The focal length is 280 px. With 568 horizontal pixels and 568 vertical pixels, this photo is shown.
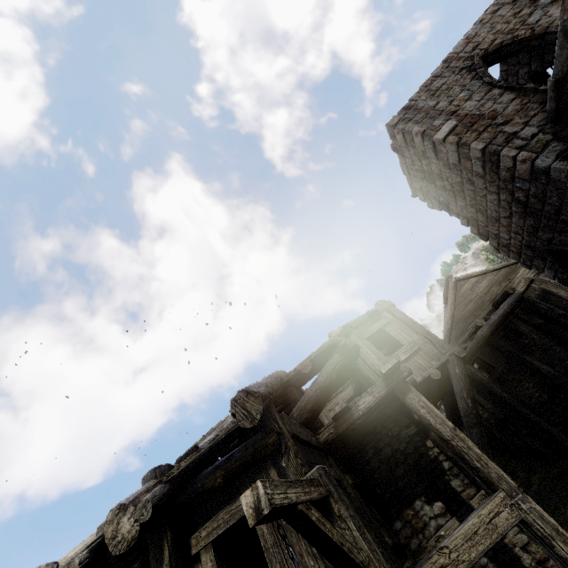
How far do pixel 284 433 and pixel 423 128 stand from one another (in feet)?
33.2

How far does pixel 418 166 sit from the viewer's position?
1111 centimetres

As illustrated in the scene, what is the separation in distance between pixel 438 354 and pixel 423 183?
714cm

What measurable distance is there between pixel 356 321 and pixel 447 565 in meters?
6.63

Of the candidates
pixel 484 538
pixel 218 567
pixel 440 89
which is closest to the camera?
pixel 218 567

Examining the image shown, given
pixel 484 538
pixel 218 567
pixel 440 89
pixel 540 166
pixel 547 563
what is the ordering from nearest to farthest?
pixel 218 567 < pixel 484 538 < pixel 547 563 < pixel 540 166 < pixel 440 89

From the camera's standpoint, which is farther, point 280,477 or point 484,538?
point 484,538

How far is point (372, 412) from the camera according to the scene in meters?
7.35

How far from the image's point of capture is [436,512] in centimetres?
673

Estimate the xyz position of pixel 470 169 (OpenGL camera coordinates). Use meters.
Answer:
(5.95, 3.66, -9.04)

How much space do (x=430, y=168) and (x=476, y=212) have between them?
2.45 m

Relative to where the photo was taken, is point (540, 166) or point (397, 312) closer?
point (540, 166)

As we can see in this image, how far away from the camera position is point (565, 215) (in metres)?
7.79

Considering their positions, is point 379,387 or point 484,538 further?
point 379,387

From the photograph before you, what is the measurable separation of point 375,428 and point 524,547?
3.52 metres

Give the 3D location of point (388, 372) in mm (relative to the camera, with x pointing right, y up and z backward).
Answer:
(2371, -2008, -6457)

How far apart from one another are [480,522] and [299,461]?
344 centimetres

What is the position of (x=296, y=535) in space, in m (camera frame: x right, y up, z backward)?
(0.17, -3.36, -3.80)

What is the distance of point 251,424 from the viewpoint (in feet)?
14.2

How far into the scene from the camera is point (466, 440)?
5633mm

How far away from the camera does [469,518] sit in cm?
493

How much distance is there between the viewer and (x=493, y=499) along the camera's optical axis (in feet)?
16.3

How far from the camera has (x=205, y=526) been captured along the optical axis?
13.9 ft
